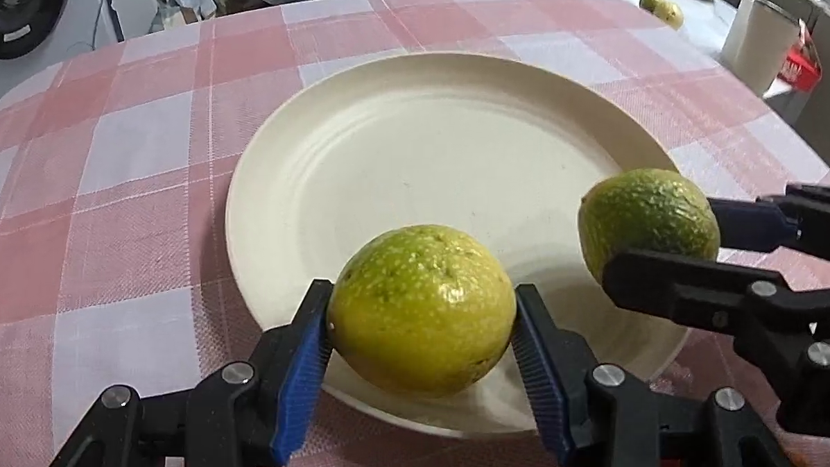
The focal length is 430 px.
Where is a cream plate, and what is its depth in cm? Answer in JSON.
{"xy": [490, 148], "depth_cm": 21.2}
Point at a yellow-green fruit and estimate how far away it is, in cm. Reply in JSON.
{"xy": [421, 311], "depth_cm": 9.3}
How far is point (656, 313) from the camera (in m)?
0.106
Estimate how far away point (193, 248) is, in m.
0.164
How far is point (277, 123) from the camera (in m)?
0.184
